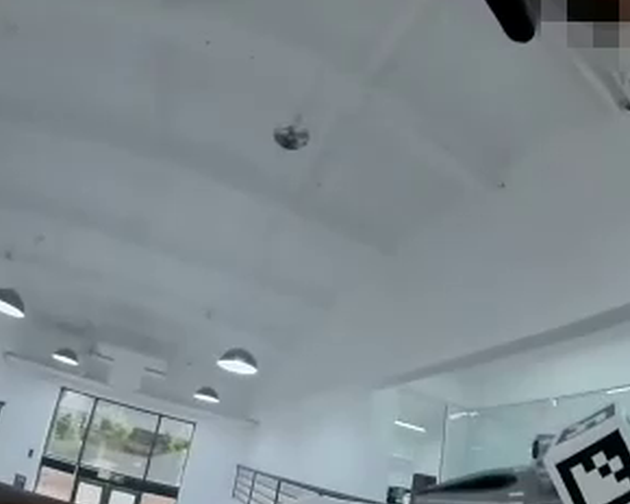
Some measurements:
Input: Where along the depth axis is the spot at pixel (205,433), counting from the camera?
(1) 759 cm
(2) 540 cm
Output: 2
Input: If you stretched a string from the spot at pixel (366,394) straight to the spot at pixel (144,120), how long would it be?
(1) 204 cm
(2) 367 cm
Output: 2
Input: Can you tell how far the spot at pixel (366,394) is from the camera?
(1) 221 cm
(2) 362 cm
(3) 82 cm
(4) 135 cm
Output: 2
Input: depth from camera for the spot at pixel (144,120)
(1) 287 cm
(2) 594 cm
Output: 1
